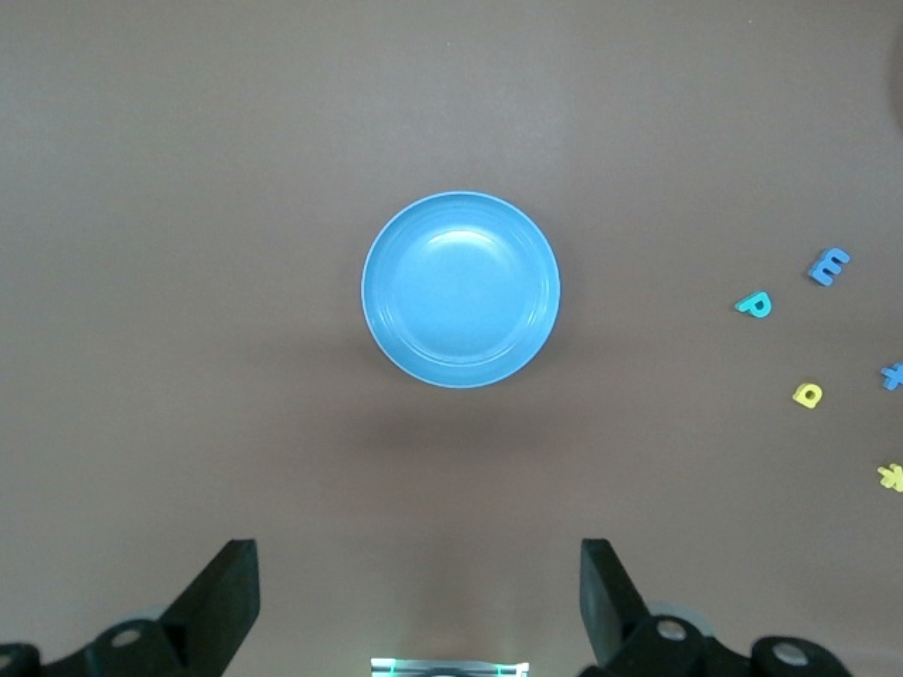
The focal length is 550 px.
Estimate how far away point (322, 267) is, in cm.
56.3
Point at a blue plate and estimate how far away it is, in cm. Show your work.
Position in the image: (459, 288)
Opposite edges: (361, 289), (559, 289)
Apparent span = 559 - 361 = 198 px
Actual span ≈ 19.7 cm
Distance from the camera = focal length * actual span / apparent span = 550 * 19.7 / 198 = 54.7 cm
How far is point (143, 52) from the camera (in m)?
0.518
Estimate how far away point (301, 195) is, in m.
0.548
